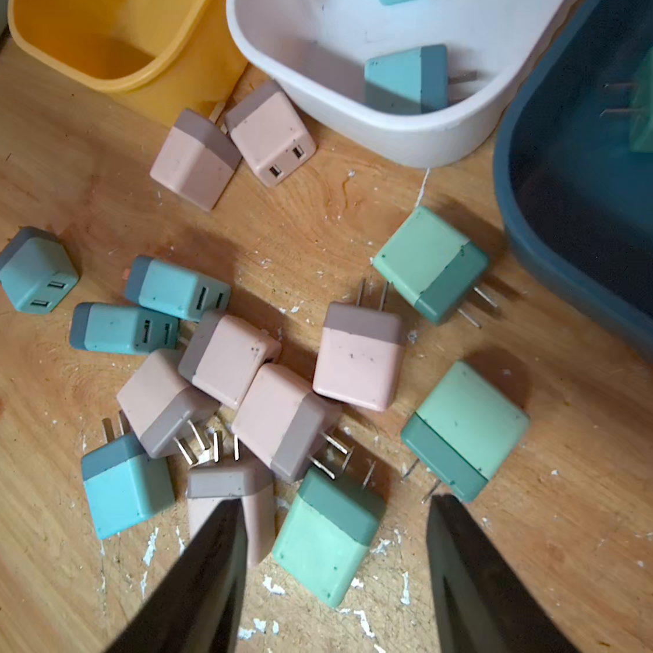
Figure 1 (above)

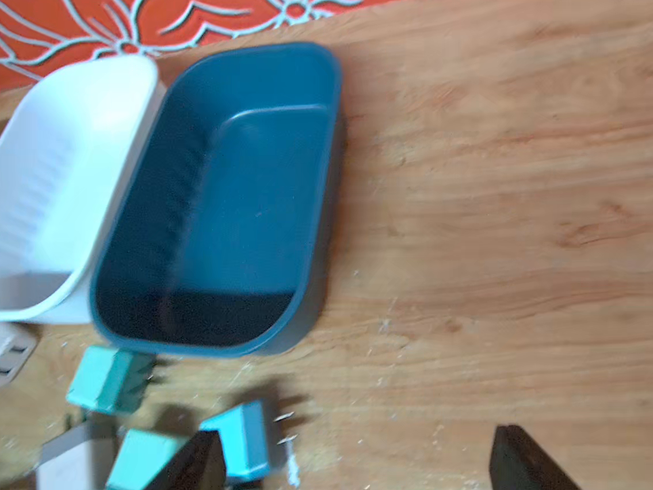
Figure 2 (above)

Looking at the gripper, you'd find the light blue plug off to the left in this shot.
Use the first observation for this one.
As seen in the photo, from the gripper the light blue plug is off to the left.
